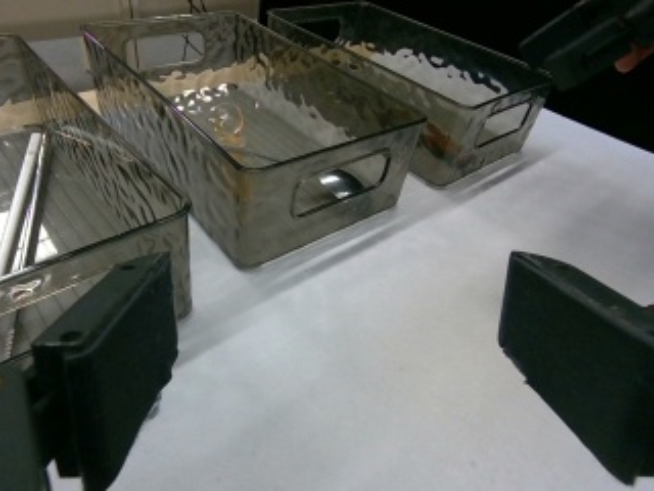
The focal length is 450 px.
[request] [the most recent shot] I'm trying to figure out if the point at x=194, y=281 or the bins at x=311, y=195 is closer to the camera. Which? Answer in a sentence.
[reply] Weighing the point at x=194, y=281 against the bins at x=311, y=195 for camera distance, the nearer is the point at x=194, y=281.
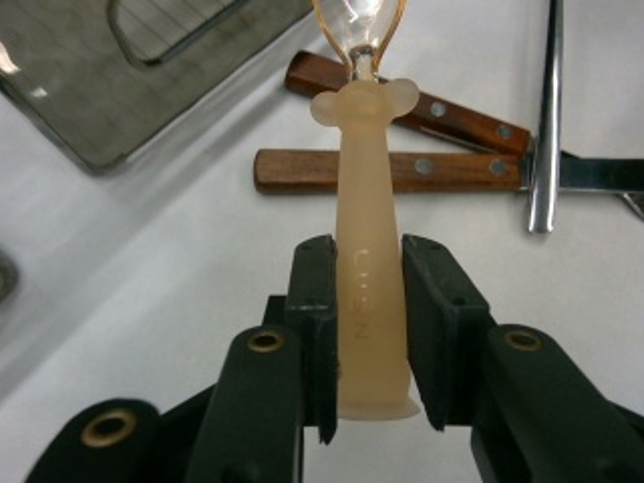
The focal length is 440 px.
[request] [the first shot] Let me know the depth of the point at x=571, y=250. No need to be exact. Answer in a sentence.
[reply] The distance from the camera to the point at x=571, y=250 comes out to 35 cm.
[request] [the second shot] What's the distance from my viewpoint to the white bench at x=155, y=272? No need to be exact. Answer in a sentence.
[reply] The camera sees the white bench at x=155, y=272 at a depth of 15 cm.
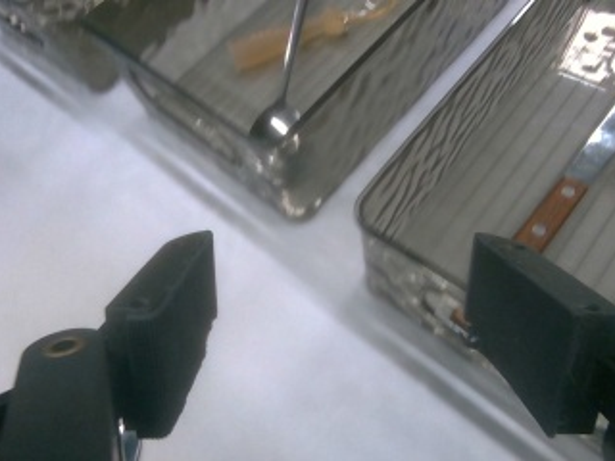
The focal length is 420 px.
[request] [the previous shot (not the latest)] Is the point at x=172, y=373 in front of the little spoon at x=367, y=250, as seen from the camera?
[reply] No.
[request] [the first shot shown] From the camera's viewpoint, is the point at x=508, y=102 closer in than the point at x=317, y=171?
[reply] No.
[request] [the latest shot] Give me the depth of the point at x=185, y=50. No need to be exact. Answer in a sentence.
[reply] Measured from the camera, the point at x=185, y=50 is 29 cm away.
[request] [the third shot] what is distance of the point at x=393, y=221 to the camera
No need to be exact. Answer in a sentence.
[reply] Seen from the camera, the point at x=393, y=221 lies at a depth of 20 cm.
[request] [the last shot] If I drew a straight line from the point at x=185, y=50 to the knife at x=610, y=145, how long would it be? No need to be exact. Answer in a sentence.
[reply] distance from the point at x=185, y=50 to the knife at x=610, y=145 is roughly 27 cm
